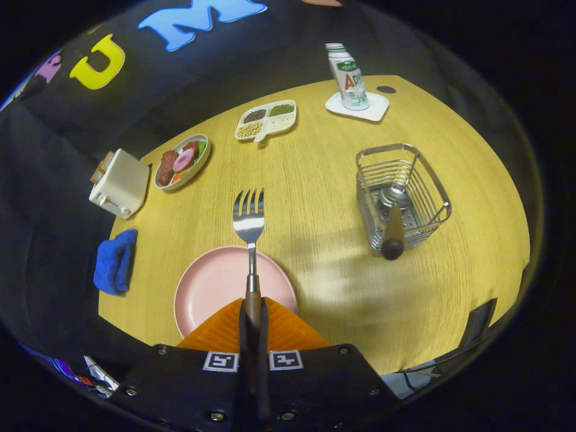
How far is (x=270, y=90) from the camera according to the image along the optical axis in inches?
22.60

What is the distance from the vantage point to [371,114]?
357mm

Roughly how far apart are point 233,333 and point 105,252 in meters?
0.484

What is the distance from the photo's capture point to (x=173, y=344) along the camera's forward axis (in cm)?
22.8

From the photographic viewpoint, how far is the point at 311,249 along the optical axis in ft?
0.848

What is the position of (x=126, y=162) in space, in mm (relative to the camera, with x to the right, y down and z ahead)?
(-497, -207, 446)

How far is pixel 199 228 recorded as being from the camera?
1.119 feet

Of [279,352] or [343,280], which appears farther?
[343,280]

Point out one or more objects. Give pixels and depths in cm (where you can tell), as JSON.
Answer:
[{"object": "fork", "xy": [249, 220], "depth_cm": 14.8}, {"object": "blue cloth", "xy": [116, 262], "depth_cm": 31.6}, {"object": "pink plate", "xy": [209, 287], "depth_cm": 26.4}, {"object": "bottle", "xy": [348, 75]}, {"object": "divided dish", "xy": [265, 120], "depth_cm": 44.6}, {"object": "spoon", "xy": [392, 221]}]

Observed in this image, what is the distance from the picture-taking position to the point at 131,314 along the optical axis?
0.285m

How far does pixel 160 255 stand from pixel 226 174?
24.7 cm

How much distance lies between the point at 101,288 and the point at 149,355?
19.66 inches

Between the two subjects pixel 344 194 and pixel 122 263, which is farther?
pixel 122 263

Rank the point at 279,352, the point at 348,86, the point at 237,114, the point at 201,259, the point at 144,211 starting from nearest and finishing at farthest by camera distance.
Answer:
the point at 279,352 → the point at 201,259 → the point at 348,86 → the point at 144,211 → the point at 237,114

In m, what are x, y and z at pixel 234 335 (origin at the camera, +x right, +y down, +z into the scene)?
(-0.026, 0.073, 0.084)

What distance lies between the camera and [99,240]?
630 mm

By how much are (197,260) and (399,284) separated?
286 mm

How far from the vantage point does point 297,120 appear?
1.394 ft
